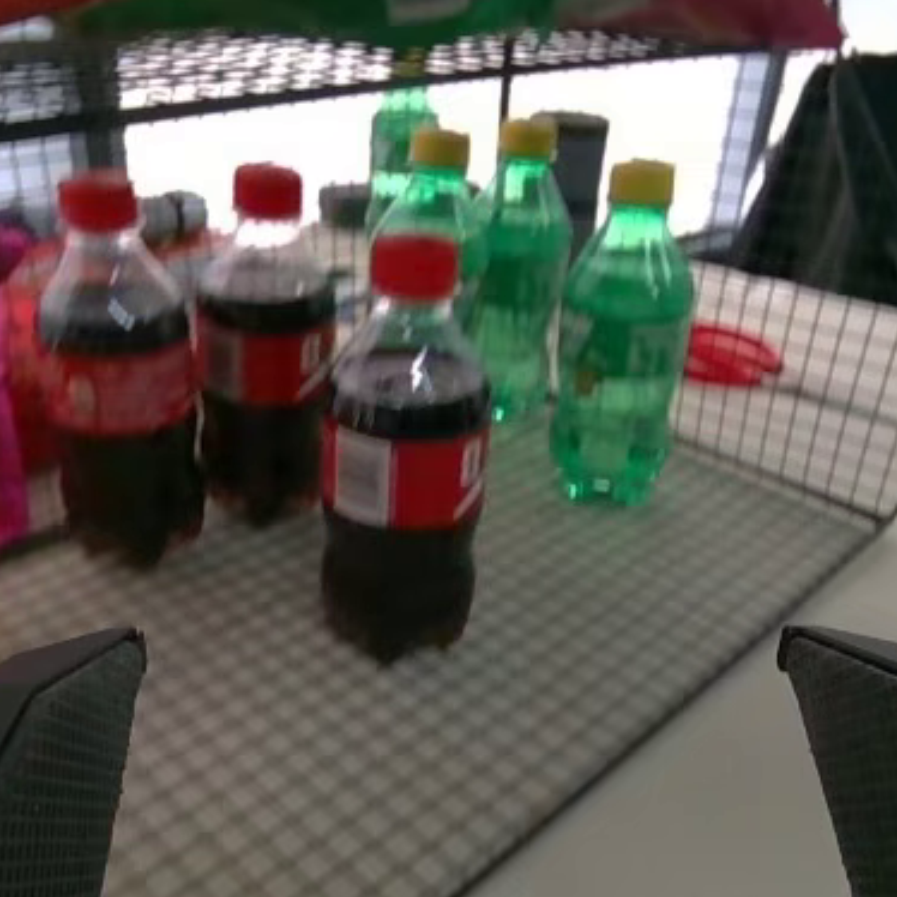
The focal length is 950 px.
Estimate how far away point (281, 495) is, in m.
0.44
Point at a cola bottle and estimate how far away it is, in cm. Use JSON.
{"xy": [406, 430], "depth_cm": 31.6}
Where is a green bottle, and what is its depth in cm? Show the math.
Location: (624, 329)
Edge pixels: (605, 501), (643, 162)
Span in the image = √((643 − 605)² + (501 − 162)²) = 341 px
True span ≈ 15.7 cm
Depth = focal length × true span / span in the image = 950 × 15.7 / 341 = 43.7 cm
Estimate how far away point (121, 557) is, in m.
0.42
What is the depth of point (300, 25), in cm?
23.5
